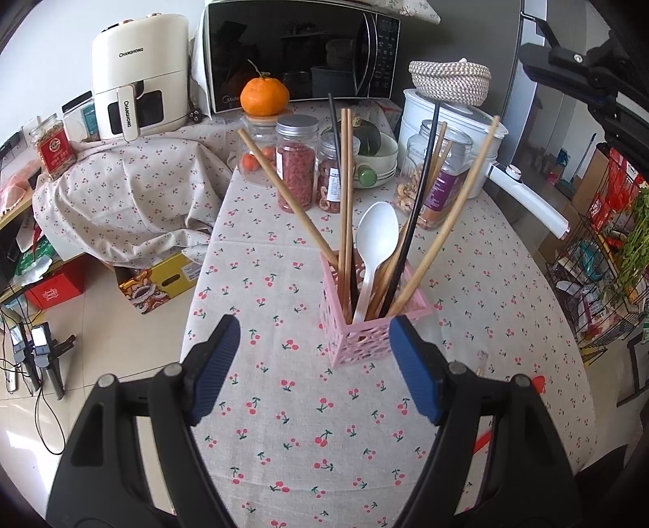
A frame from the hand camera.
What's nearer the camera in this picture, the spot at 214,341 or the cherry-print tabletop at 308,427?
the spot at 214,341

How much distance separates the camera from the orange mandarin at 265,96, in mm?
334 mm

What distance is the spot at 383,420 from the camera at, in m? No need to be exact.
0.20 m

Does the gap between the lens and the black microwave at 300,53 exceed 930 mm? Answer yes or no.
no

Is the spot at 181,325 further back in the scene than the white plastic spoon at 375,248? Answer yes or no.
yes

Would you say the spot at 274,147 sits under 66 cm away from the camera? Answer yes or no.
yes

